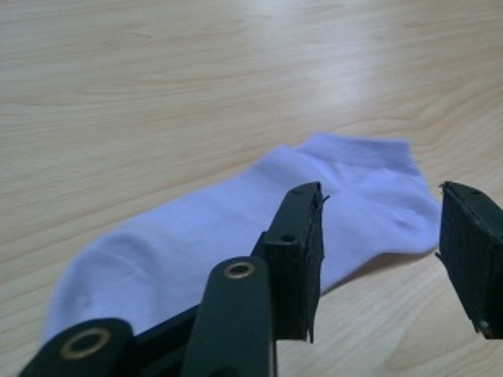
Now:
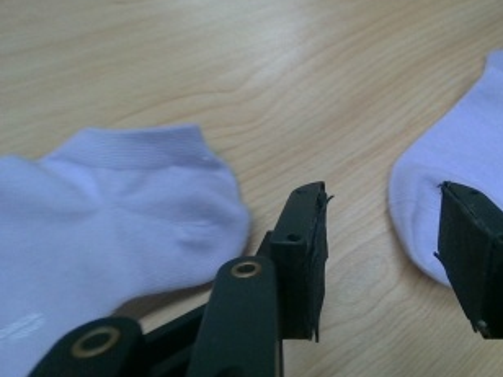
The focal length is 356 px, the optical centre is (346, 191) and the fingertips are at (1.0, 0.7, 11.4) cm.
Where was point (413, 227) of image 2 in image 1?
out of view
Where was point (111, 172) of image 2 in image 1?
[345, 165]
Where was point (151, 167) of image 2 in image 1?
[372, 166]
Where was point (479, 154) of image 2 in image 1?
out of view
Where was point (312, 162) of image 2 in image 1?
[478, 181]
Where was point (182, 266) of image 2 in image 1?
[401, 239]
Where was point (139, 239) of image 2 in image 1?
[371, 215]
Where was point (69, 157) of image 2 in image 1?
[310, 151]
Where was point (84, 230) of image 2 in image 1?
[333, 204]
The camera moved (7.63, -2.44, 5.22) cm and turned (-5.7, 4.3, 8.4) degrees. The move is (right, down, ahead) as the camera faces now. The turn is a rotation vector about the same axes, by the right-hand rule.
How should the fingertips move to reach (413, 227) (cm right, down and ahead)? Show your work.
Same point in image 1: out of view, so can't triangulate
Depth ~ 14.3 cm
Right of the camera = (x - centre x) * depth / focal length = (413 - 346) * 14.3 / 356 = 2.7 cm
Down from the camera = (y - centre y) * depth / focal length = (227 - 191) * 14.3 / 356 = 1.4 cm
Offset = (right, down, depth) - fingertips = (2.7, 1.4, 14.3) - (1.0, 0.7, 11.4) = (1.7, 0.7, 2.9) cm
If I closed now, would that point be between the fingertips? no
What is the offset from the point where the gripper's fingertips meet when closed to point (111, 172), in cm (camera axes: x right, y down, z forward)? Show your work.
Same point in image 1: (345, 165)
Lens distortion: small
With the camera's turn undone = (345, 165) rotated by (5.7, -4.3, -8.4) degrees = (312, 131)
Parallax in x = 312 - 111 = 201 px
Pixels from centre = 312 - 346 = -34 px
Depth = (focal length * move right - pixels from centre * move ahead) / parallax = (356 * 7.63 - (-34) * 5.22) / 201 = (2716.28 - (-177.48)) / 201 = 2893.76 / 201 = 14.4 cm
Right of the camera = (x - centre x) * depth / focal length = (111 - 346) * 14.4 / 356 = -9.5 cm
Down from the camera = (y - centre y) * depth / focal length = (172 - 191) * 14.4 / 356 = -0.8 cm
Offset = (right, down, depth) - fingertips = (-9.5, -0.8, 14.4) - (1.0, 0.7, 11.4) = (-10.5, -1.5, 3.0) cm
If I closed now, would that point be between the fingertips? no
